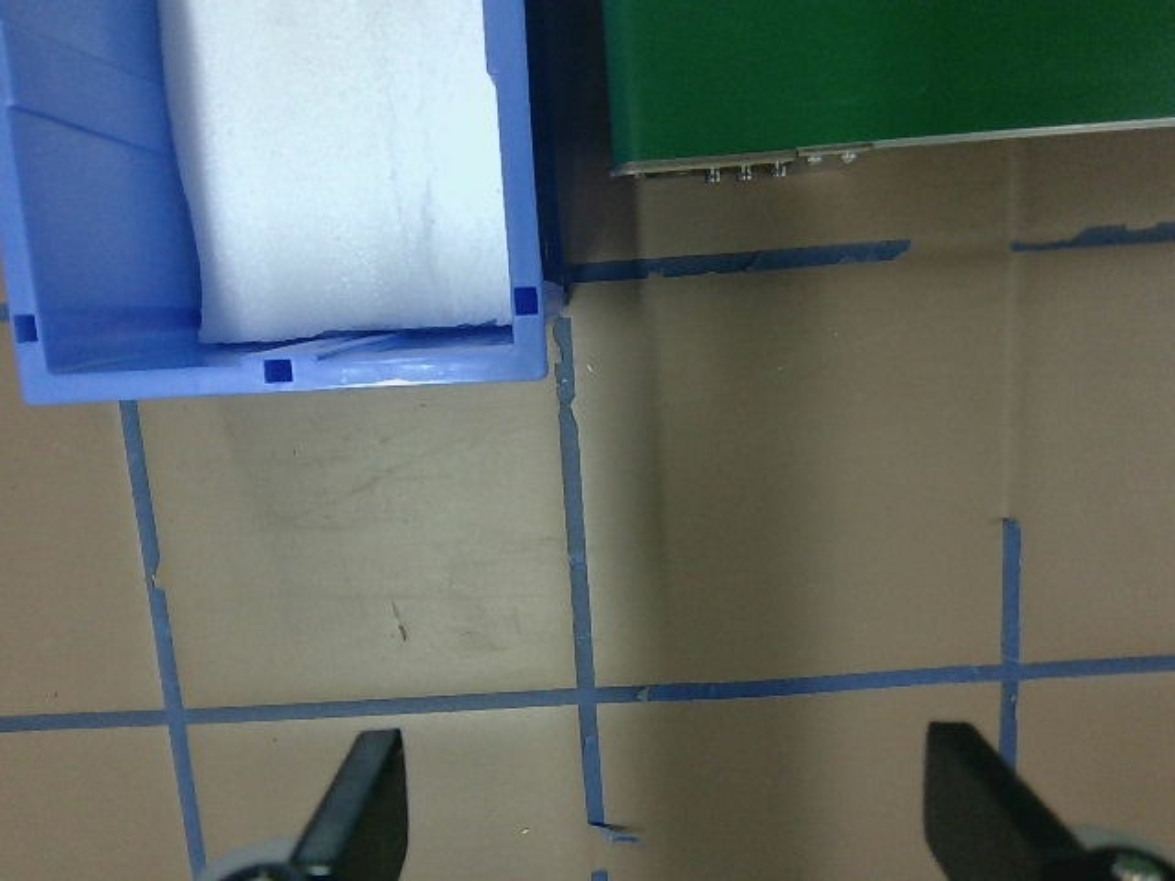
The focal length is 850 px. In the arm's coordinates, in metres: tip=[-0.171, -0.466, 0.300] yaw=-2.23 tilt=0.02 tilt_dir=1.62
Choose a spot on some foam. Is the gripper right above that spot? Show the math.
Foam: at (336, 120)
Spot straight below the gripper: (626, 477)
Gap right in the image ≈ -0.136 m
Gap up in the image ≈ 0.184 m
Image right, in the arm's axes = (cos(yaw), sin(yaw)) = (cos(-2.23), sin(-2.23)) = (-0.612, -0.790)
Image up, in the arm's axes = (-sin(yaw), cos(yaw)) = (0.790, -0.612)
Move = gap right × image right + gap up × image up = -0.136 × (-0.612, -0.790) + 0.184 × (0.790, -0.612) = (0.229, -0.005) m
New position = tip + move = (-0.171, -0.466) + (0.229, -0.005) = (0.058, -0.471) m
Distance to move = √(0.229² + (-0.005)²) = 0.229 m
Lined up (within 0.02 m)? 0.229 ≥ 0.02, so no
